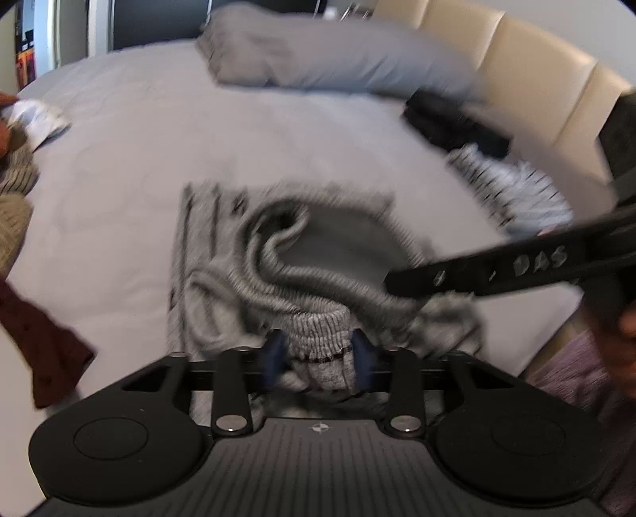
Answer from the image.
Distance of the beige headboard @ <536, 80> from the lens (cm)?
74.9
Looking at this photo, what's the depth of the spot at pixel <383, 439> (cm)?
5.5
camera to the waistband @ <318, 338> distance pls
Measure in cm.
14.1
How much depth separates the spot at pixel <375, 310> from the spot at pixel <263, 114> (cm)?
37.3
